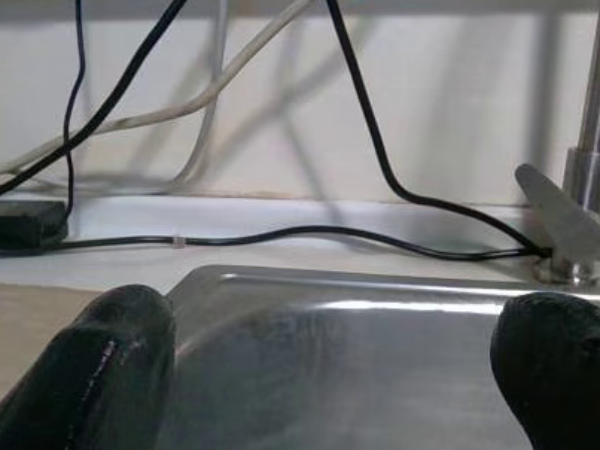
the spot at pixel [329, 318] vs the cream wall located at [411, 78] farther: The cream wall located at [411, 78].
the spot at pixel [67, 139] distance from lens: 18 inches.
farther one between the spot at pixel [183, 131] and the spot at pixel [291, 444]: The spot at pixel [183, 131].
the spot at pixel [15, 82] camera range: 20 inches.
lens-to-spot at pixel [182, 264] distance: 18 inches.
